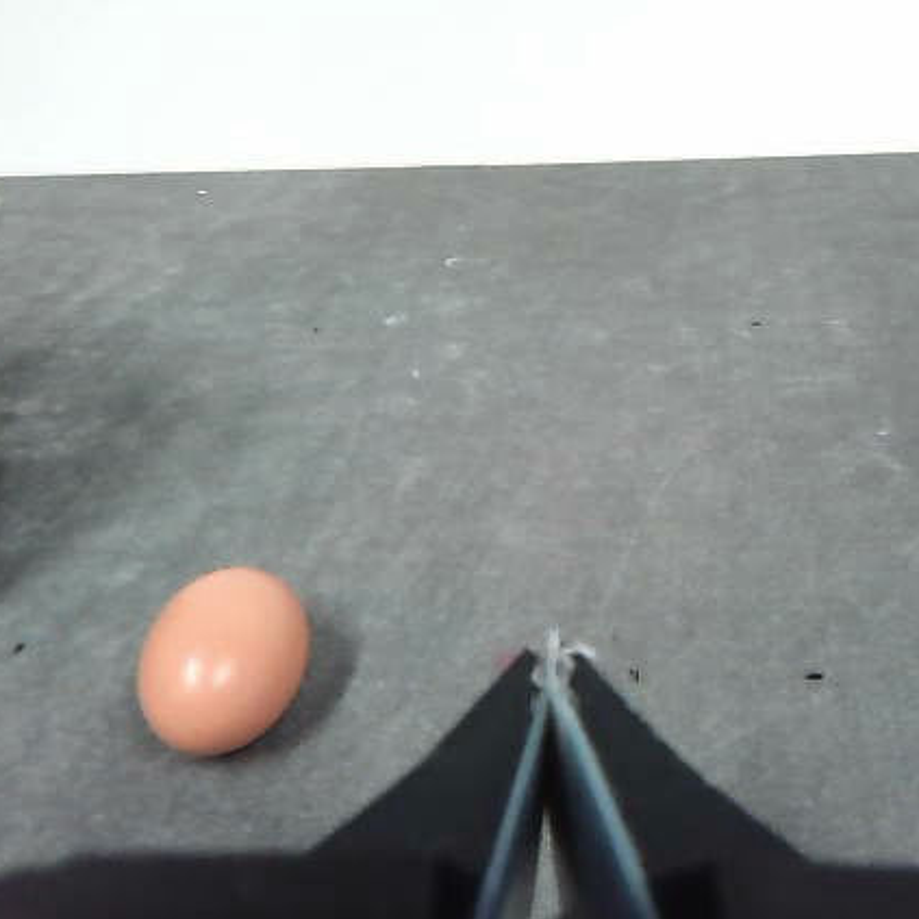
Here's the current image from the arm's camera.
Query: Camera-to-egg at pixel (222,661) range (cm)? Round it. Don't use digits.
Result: twenty-six centimetres
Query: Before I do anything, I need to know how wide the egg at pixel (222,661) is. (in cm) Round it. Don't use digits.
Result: five centimetres
